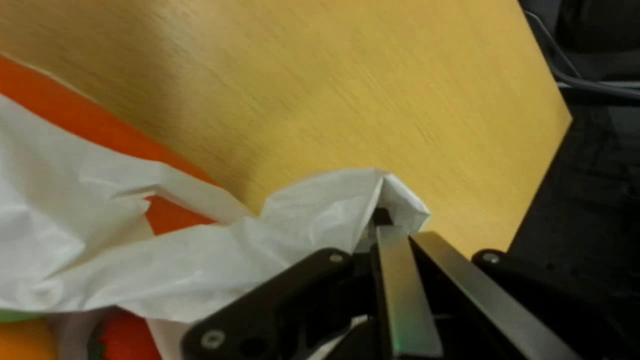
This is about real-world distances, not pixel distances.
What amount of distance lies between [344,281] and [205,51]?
0.644ft

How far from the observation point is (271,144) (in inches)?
11.32

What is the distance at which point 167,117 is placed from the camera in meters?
0.24

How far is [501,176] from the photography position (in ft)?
1.54

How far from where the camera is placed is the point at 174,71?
239mm

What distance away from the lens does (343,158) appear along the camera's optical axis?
1.080 ft

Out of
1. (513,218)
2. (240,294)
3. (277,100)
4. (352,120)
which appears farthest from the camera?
(513,218)

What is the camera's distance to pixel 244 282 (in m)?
0.14

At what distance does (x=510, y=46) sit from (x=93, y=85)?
42.1cm

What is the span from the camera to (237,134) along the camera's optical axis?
27.0 cm

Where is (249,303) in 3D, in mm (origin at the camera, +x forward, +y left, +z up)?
(94, 18, -31)

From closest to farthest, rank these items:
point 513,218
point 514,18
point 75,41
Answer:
point 75,41 < point 514,18 < point 513,218

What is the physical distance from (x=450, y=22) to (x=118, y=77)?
0.996 feet

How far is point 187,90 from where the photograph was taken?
9.66 inches

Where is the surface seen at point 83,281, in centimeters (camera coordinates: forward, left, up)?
(12.6, 8.2, -3.4)

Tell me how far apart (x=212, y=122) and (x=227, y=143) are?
0.73 inches

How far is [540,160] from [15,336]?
0.58 m

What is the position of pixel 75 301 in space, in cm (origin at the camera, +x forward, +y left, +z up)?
(12.4, 8.3, -4.1)

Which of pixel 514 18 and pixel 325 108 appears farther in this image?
pixel 514 18

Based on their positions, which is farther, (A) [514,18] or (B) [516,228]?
(B) [516,228]

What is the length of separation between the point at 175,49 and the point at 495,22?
1.117ft

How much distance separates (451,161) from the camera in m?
0.41

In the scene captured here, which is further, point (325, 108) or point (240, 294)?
point (325, 108)
